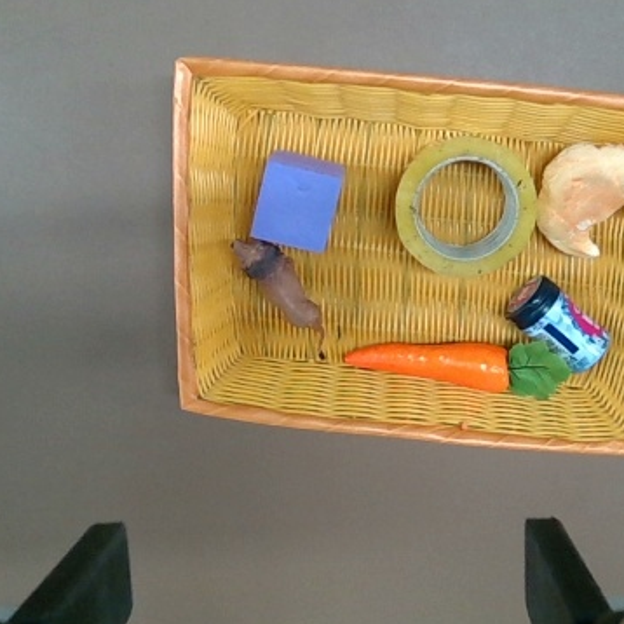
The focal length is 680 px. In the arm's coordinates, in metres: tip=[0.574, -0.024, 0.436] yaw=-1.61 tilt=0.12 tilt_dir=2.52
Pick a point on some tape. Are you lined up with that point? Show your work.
Tape: at (480, 257)
Where the gripper would land: (387, 253)
Offset right in the picture ≈ 0.072 m
Offset up in the picture ≈ 0.003 m
Picture right, in the arm's axes = (cos(yaw), sin(yaw)) = (cos(-1.61), sin(-1.61)) = (-0.039, -0.999)
Picture up, in the arm's axes = (-sin(yaw), cos(yaw)) = (0.999, -0.039)
Move = offset right · picture right + offset up · picture up = 0.072 · (-0.039, -0.999) + 0.003 · (0.999, -0.039) = (0.000, -0.072) m
New position = tip + move = (0.574, -0.024) + (0.000, -0.072) = (0.574, -0.096) m
Distance to move = √(0.000² + (-0.072)²) = 0.072 m
Lined up (within 0.02 m)? 0.072 ≥ 0.02, so no
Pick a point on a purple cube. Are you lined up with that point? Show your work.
Purple cube: at (293, 217)
Where the gripper would land: (387, 253)
Offset right in the picture ≈ -0.070 m
Offset up in the picture ≈ 0.033 m
Picture right, in the arm's axes = (cos(yaw), sin(yaw)) = (cos(-1.61), sin(-1.61)) = (-0.039, -0.999)
Picture up, in the arm's axes = (-sin(yaw), cos(yaw)) = (0.999, -0.039)
Move = offset right · picture right + offset up · picture up = -0.070 · (-0.039, -0.999) + 0.033 · (0.999, -0.039) = (0.036, 0.069) m
New position = tip + move = (0.574, -0.024) + (0.036, 0.069) = (0.610, 0.045) m
Distance to move = √(0.036² + 0.069²) = 0.078 m
Lined up (within 0.02 m)? 0.078 ≥ 0.02, so no
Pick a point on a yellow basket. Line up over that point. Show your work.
Yellow basket: at (251, 368)
Where the gripper would land: (387, 253)
Offset right in the picture ≈ -0.116 m
Offset up in the picture ≈ -0.100 m
Picture right, in the arm's axes = (cos(yaw), sin(yaw)) = (cos(-1.61), sin(-1.61)) = (-0.039, -0.999)
Picture up, in the arm's axes = (-sin(yaw), cos(yaw)) = (0.999, -0.039)
Move = offset right · picture right + offset up · picture up = -0.116 · (-0.039, -0.999) + (-0.100) · (0.999, -0.039) = (-0.095, 0.120) m
New position = tip + move = (0.574, -0.024) + (-0.095, 0.120) = (0.479, 0.096) m
Distance to move = √((-0.095)² + 0.120²) = 0.153 m
Lined up before moving (within 0.02 m)? 0.153 ≥ 0.02, so no
